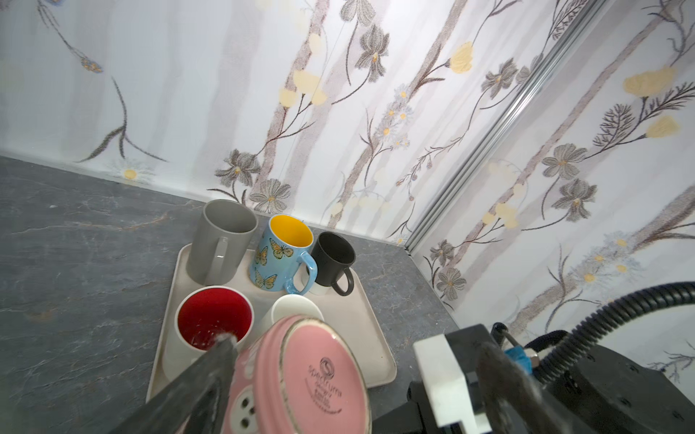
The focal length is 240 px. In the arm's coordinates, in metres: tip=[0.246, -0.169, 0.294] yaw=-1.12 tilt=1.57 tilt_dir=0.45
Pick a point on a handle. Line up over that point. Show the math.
Handle: at (305, 258)
Going straight down, the gripper lands: below the image
Gap right in the image: about 0.017 m
Gap up in the image: about 0.283 m
Image right, in the arm's axes = (cos(yaw), sin(yaw)) = (cos(-1.12), sin(-1.12)) = (0.436, -0.900)
Image up, in the arm's axes = (-sin(yaw), cos(yaw)) = (0.900, 0.436)
Move = gap right * image right + gap up * image up = 0.017 * (0.436, -0.900) + 0.283 * (0.900, 0.436) = (0.262, 0.108) m
Goal = tip + move = (0.246, -0.169) + (0.262, 0.108) = (0.508, -0.061) m
Length of the move = sqrt(0.262^2 + 0.108^2) = 0.283 m
Already lined up (within 0.02 m)? 0.283 >= 0.02, so no
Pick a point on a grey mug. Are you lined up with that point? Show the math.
Grey mug: at (218, 254)
Going straight down, the gripper lands: below the image
Gap right in the image: about -0.101 m
Gap up in the image: about 0.219 m
Image right, in the arm's axes = (cos(yaw), sin(yaw)) = (cos(-1.12), sin(-1.12)) = (0.436, -0.900)
Image up, in the arm's axes = (-sin(yaw), cos(yaw)) = (0.900, 0.436)
Move = gap right * image right + gap up * image up = -0.101 * (0.436, -0.900) + 0.219 * (0.900, 0.436) = (0.153, 0.186) m
Goal = tip + move = (0.246, -0.169) + (0.153, 0.186) = (0.399, 0.017) m
Length of the move = sqrt(0.153^2 + 0.186^2) = 0.241 m
Lined up (within 0.02 m)? 0.241 >= 0.02, so no
